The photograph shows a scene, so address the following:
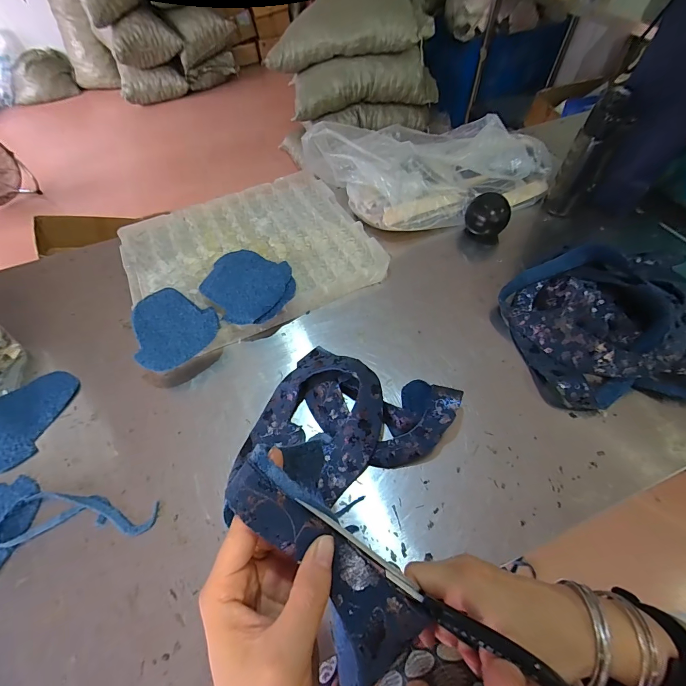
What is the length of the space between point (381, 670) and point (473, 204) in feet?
2.321

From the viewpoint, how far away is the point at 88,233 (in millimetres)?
1773

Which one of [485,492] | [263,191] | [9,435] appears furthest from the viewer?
[263,191]

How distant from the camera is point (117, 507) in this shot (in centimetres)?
42.5

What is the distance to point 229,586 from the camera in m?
0.177

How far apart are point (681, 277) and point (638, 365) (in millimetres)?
245

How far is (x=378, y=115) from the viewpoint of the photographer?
94.95 inches

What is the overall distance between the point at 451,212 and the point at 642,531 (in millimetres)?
1536

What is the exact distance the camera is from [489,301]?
0.594 m

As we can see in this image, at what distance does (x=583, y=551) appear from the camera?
148.2cm

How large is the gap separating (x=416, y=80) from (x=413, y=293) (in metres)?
2.404

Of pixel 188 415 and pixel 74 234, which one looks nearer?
pixel 188 415

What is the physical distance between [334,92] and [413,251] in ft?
6.972

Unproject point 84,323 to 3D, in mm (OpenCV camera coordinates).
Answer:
(-481, -37, 622)

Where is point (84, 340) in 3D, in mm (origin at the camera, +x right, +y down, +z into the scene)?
(-462, -4, 599)

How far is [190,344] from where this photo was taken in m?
0.518

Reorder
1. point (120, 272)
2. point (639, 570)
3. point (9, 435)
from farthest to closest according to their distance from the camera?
point (639, 570) → point (120, 272) → point (9, 435)

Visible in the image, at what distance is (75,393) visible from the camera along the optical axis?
20.75 inches

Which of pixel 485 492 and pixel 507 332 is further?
pixel 507 332

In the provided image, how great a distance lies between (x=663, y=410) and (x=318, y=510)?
0.576 metres

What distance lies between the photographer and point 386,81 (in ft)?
7.400

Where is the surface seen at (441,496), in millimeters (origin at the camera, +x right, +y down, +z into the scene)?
(123, 191, 418)

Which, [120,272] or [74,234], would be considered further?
[74,234]
